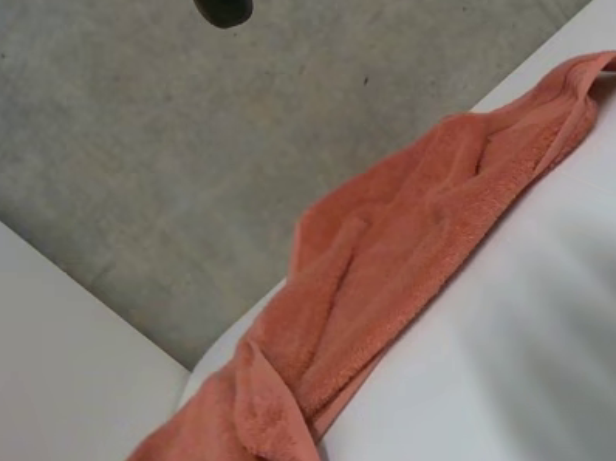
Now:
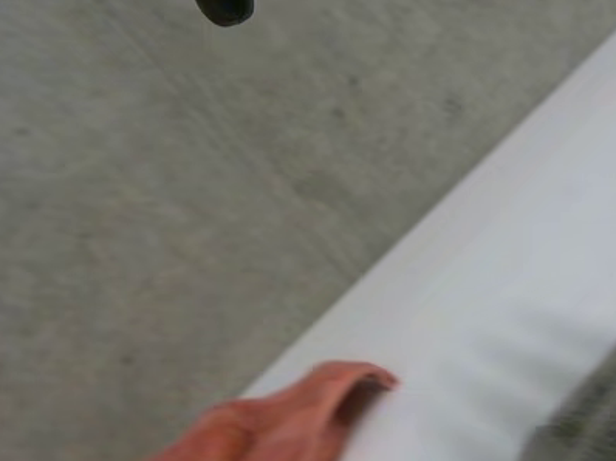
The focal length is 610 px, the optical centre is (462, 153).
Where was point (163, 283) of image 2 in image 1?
[392, 15]
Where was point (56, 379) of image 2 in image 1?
[312, 91]
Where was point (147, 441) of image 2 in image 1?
[384, 150]
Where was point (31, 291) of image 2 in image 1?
[288, 14]
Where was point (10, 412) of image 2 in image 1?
[281, 113]
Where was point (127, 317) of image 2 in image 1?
[364, 43]
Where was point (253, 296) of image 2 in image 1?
[468, 32]
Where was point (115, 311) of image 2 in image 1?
[354, 37]
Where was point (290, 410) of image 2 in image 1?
[526, 109]
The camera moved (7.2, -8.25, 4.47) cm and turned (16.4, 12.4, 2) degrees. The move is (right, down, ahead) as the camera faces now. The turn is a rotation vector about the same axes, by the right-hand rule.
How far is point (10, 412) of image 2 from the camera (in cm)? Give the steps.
Same point in image 1: (281, 113)
Lens distortion: too large to triangulate
Depth by eye: about 52.2 cm
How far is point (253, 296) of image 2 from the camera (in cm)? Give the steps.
Same point in image 1: (468, 32)
Lens distortion: small
Without the rotation = (468, 32) rotated by (-16.4, -12.4, -2) degrees = (333, 210)
Shift in y = 210 - 296 = -86 px
Pixels from centre = 210 - 153 = 57 px
Depth = (focal length * move down - pixels from centre * move ahead) / shift = (610 * (-8.25) - 57 * 4.47) / (-86) = (-5032.5 - 254.79) / (-86) = -5287.29 / (-86) = 61.5 cm
